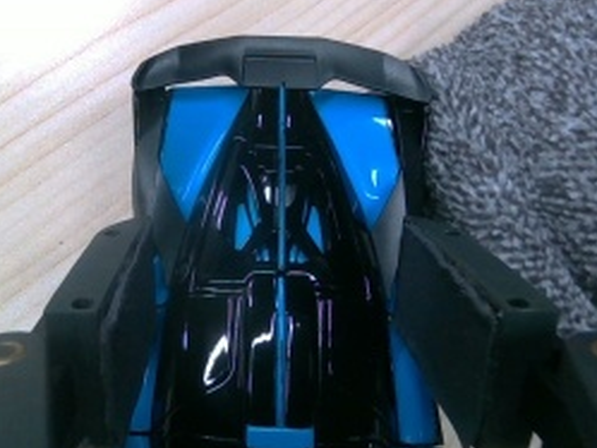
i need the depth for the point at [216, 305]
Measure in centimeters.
Close to 9 cm.
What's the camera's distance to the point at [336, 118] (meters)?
Roughly 0.10 m from the viewpoint.
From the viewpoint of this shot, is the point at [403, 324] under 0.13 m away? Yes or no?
Yes
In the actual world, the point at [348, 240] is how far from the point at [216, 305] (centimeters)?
Roughly 3 cm in a straight line.
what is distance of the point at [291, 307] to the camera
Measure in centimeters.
The depth is 9 cm.
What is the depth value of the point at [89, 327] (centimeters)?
Around 6 cm.
